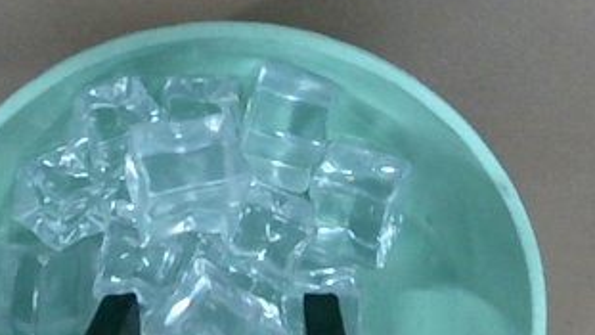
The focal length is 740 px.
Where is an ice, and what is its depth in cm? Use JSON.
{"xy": [291, 100], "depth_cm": 17.2}
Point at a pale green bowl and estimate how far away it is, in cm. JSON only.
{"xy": [452, 311], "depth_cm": 18.3}
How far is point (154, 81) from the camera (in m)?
0.170
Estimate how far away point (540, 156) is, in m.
0.204
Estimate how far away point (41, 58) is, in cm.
20.1
